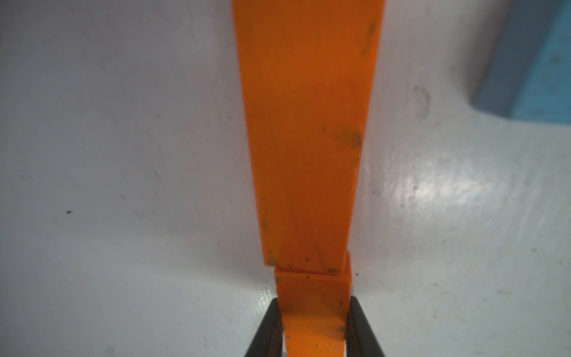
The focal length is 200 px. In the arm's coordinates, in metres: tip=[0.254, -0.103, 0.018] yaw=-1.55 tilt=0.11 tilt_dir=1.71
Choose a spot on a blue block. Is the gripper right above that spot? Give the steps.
Blue block: at (531, 77)
Spot straight below the gripper: (303, 304)
Error right in the picture ≈ 0.049 m
Error up in the picture ≈ 0.089 m
Picture right, in the arm's axes = (cos(yaw), sin(yaw)) = (cos(-1.55), sin(-1.55)) = (0.021, -1.000)
Picture up, in the arm's axes = (-sin(yaw), cos(yaw)) = (1.000, 0.021)
Move = error right · picture right + error up · picture up = 0.049 · (0.021, -1.000) + 0.089 · (1.000, 0.021) = (0.090, -0.047) m
Goal = tip + move = (0.254, -0.103) + (0.090, -0.047) = (0.344, -0.150) m
Distance to move = √(0.090² + (-0.047)²) = 0.102 m
Lined up (within 0.02 m)? 0.102 ≥ 0.02, so no
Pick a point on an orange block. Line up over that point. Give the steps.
Orange block: at (314, 315)
Spot straight below the gripper: (303, 304)
Error right in the picture ≈ 0.005 m
Error up in the picture ≈ 0.012 m (as if seen from straight overhead; perspective puts the point's pixel below the landing spot)
Picture right, in the arm's axes = (cos(yaw), sin(yaw)) = (cos(-1.55), sin(-1.55)) = (0.021, -1.000)
Picture up, in the arm's axes = (-sin(yaw), cos(yaw)) = (1.000, 0.021)
Move = error right · picture right + error up · picture up = 0.005 · (0.021, -1.000) + 0.012 · (1.000, 0.021) = (0.012, -0.005) m
Goal = tip + move = (0.254, -0.103) + (0.012, -0.005) = (0.266, -0.108) m
Distance to move = √(0.012² + (-0.005)²) = 0.013 m
Lined up before the move (within 0.02 m)? 0.013 < 0.02, so yes
